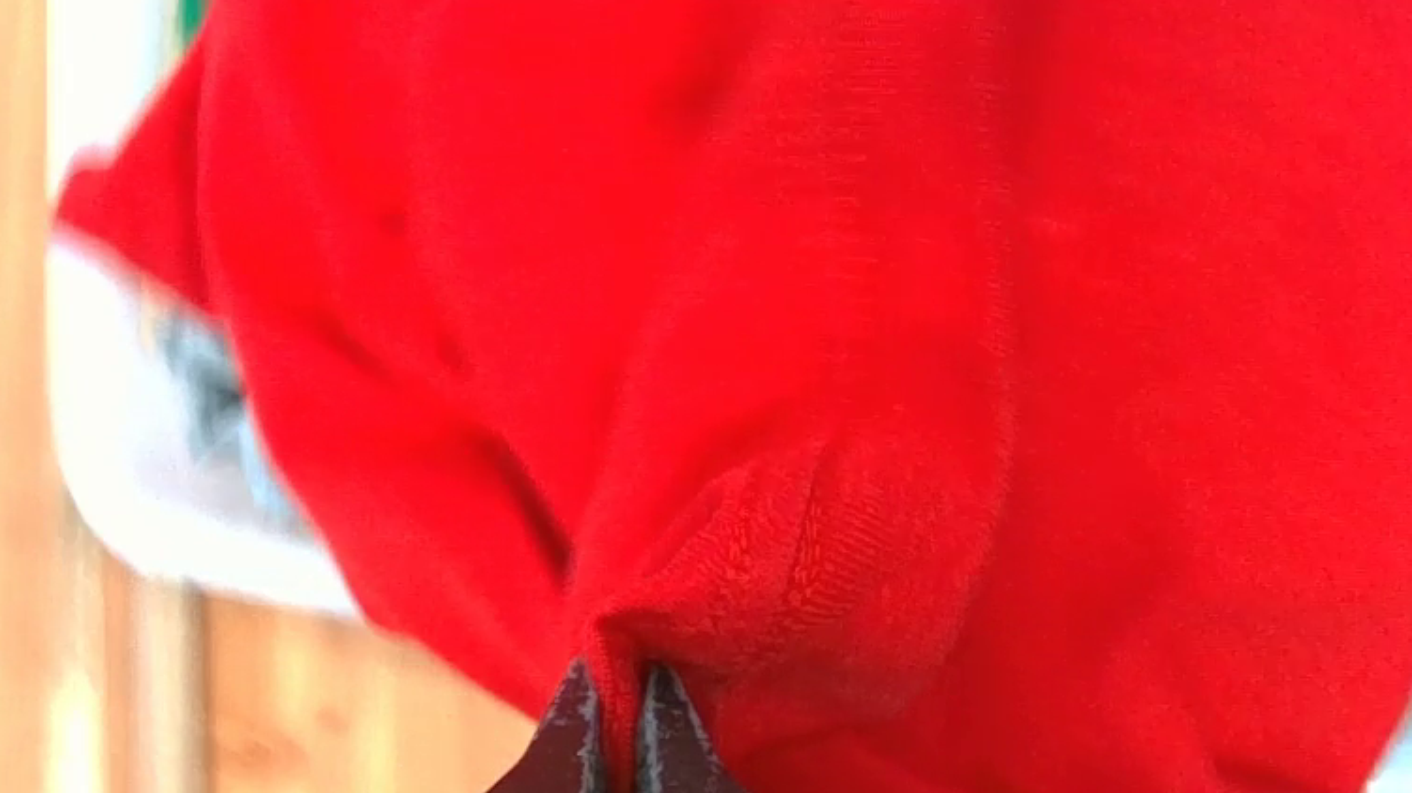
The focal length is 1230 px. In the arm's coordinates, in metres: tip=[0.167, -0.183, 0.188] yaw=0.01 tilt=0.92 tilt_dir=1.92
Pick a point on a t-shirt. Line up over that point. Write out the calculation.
T-shirt: at (995, 361)
Going straight down, the gripper lands at: (910, 603)
Error right in the picture ≈ 0.039 m
Error up in the picture ≈ 0.043 m
Picture right, in the arm's axes = (cos(yaw), sin(yaw)) = (cos(0.01), sin(0.01)) = (1.000, 0.010)
Picture up, in the arm's axes = (-sin(yaw), cos(yaw)) = (-0.010, 1.000)
Move = error right × picture right + error up × picture up = 0.039 × (1.000, 0.010) + 0.043 × (-0.010, 1.000) = (0.039, 0.043) m
Target = tip + move = (0.167, -0.183) + (0.039, 0.043) = (0.206, -0.140) m
Length of the move = √(0.039² + 0.043²) = 0.058 m
Lined up already (within 0.02 m)? 0.058 ≥ 0.02, so no
